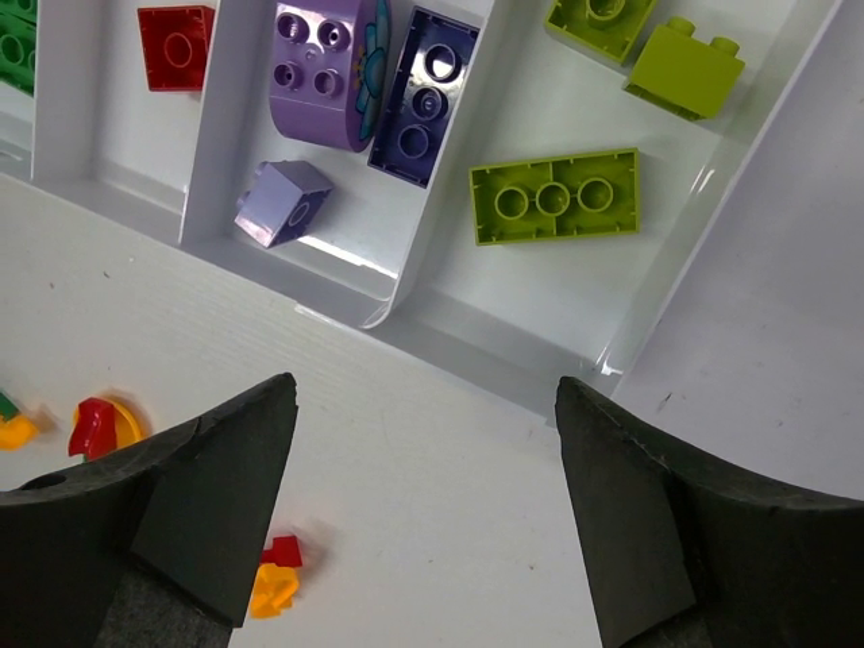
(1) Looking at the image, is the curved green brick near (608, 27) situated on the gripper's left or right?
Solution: right
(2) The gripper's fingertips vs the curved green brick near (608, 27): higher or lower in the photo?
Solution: lower
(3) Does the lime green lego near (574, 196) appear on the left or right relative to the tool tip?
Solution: right
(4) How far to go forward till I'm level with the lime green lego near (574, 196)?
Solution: 89 millimeters
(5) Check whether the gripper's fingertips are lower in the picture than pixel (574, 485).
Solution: no
